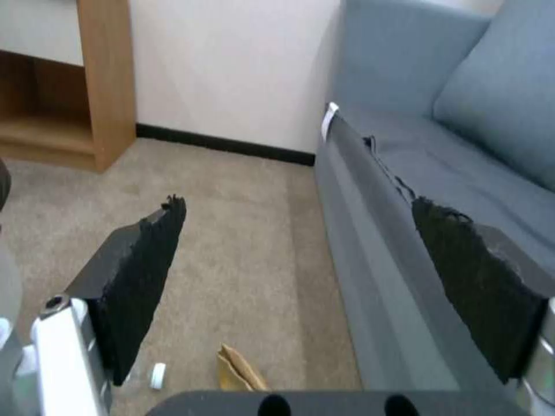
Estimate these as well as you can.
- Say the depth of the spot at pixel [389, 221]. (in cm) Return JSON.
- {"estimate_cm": 49.0}
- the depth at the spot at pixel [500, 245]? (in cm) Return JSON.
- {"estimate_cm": 8.8}
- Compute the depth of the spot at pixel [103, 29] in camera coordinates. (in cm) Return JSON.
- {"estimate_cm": 94.7}
